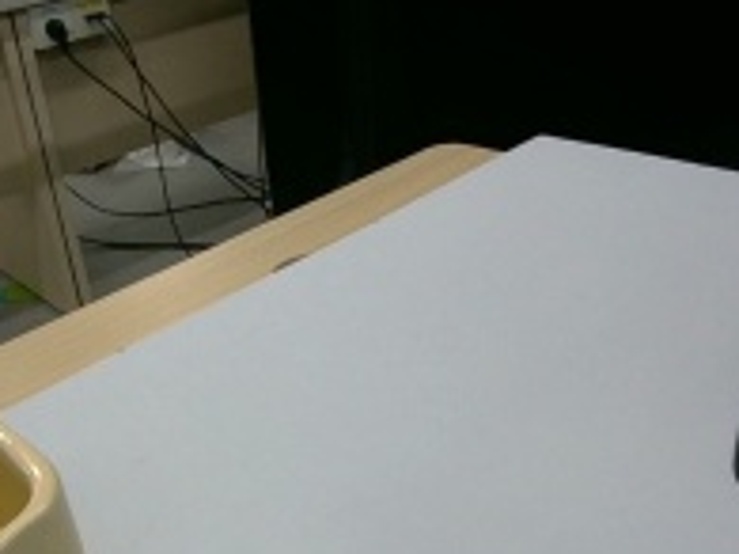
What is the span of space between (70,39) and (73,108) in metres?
0.144

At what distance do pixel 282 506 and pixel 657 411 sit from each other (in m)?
0.170

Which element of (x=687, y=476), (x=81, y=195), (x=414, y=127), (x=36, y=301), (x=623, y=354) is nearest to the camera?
(x=687, y=476)

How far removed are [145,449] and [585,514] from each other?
0.186 metres

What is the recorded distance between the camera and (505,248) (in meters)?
0.523

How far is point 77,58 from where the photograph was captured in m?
1.556

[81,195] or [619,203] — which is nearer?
[619,203]

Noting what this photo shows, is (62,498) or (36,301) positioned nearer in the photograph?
(62,498)

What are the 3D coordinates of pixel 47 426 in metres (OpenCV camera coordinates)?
(-0.154, 0.072, 0.379)

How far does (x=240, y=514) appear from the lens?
0.324 meters

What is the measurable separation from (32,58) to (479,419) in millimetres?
1381

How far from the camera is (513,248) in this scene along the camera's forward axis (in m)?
0.522

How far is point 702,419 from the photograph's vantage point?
1.209 feet

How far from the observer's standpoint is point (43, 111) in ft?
5.047

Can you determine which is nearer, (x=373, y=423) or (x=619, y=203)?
(x=373, y=423)

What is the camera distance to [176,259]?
1.958m

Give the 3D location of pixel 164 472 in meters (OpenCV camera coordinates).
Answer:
(-0.089, 0.084, 0.348)

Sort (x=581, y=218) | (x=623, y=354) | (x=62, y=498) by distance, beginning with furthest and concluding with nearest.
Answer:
(x=581, y=218)
(x=623, y=354)
(x=62, y=498)

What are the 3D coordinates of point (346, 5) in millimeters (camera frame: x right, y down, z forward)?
(-42, -463, 1401)

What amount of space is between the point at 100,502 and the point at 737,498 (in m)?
0.249

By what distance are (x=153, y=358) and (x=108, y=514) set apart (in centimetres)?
11.6

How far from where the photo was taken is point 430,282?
0.492 metres

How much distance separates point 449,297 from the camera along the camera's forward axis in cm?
47.3
